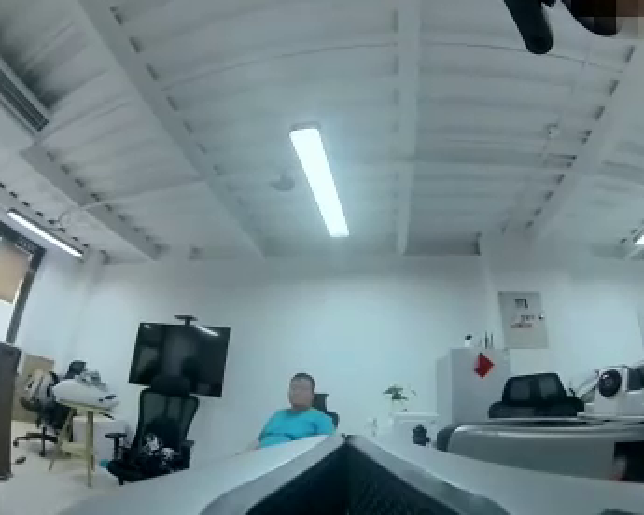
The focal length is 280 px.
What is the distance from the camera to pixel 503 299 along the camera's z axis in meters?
2.748

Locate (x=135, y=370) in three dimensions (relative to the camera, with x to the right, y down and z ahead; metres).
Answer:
(-2.484, 1.419, 3.221)

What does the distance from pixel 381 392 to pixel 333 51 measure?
3031mm

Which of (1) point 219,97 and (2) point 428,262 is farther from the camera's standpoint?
(2) point 428,262

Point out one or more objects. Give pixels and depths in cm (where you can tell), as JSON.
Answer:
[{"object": "ceiling light", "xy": [320, 181], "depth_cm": 233.1}, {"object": "teal shirt", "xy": [305, 418]}, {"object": "dark screen", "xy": [182, 357], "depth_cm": 321.5}]

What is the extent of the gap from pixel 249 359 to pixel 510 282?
10.450ft

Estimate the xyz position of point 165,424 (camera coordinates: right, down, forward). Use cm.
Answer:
(-149.0, 150.0, 220.1)

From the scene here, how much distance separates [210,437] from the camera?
9.239 feet

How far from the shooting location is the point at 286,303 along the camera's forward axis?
3378 millimetres

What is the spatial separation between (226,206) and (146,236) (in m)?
1.574

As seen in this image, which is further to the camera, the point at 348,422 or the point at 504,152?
the point at 348,422

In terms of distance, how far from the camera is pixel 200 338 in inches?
129.77

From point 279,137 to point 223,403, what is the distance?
2885 millimetres

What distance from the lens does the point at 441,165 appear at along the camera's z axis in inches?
88.26

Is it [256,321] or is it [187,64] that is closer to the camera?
[187,64]

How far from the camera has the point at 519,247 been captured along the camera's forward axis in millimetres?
2942

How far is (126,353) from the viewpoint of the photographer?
332.4 centimetres

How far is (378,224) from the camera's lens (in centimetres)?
306.6
